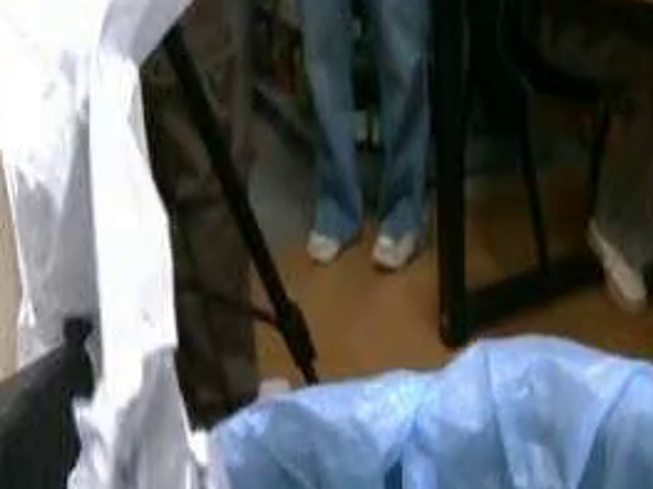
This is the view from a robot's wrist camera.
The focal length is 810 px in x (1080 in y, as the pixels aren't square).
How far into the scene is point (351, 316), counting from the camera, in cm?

217.1 centimeters.

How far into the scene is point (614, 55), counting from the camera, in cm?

193.3 centimeters.

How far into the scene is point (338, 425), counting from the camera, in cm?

25.3 centimeters.

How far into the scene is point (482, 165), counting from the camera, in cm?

273.5 centimeters.

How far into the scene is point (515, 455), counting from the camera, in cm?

22.9 centimeters.

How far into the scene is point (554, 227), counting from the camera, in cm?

234.7 centimeters.

